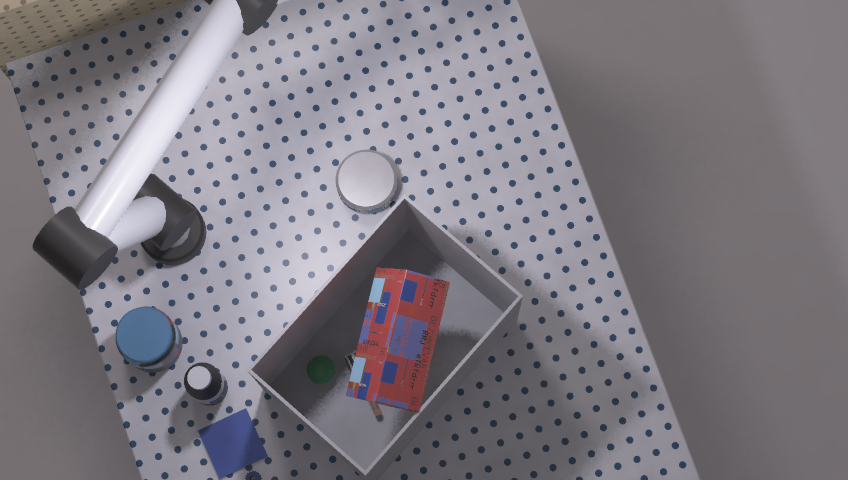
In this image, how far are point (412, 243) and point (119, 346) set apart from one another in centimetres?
42.6

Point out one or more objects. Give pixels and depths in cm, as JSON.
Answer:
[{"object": "box", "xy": [398, 338], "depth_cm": 245.0}, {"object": "jar", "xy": [148, 339], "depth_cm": 261.1}]

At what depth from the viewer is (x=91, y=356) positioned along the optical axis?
3.35 m

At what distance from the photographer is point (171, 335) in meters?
2.62

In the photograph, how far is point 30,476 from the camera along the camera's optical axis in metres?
3.32

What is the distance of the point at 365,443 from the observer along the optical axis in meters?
2.68

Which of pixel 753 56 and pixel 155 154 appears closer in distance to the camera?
pixel 155 154

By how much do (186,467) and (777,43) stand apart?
1372 millimetres

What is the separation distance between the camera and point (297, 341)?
2623 mm

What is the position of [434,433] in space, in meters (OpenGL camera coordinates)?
(0.014, -0.263, -2.682)

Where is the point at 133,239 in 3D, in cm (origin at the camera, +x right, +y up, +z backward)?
(-36.4, 0.1, -247.6)

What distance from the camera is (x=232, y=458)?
2.67m

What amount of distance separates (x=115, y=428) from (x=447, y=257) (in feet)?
2.99

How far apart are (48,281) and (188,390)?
33.45 inches

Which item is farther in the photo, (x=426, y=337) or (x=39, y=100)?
(x=39, y=100)

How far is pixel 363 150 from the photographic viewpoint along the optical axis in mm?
2721

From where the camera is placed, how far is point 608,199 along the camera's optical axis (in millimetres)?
3391

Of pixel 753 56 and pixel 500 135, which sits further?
pixel 753 56
